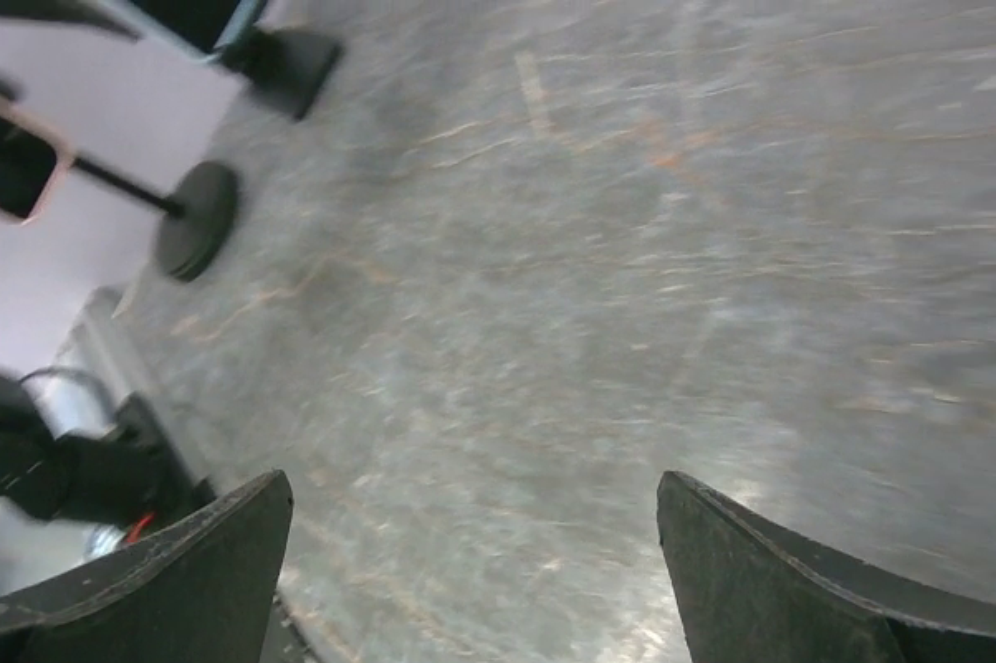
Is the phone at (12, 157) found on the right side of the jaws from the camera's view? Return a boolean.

false

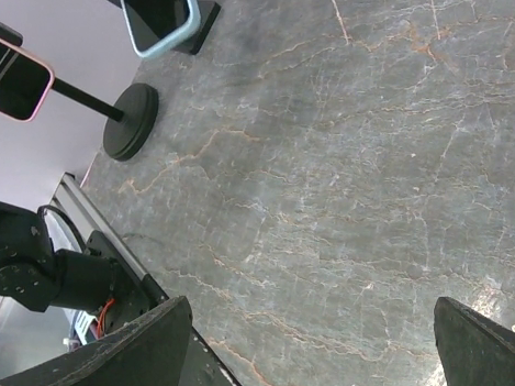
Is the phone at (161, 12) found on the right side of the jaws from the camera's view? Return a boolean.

false

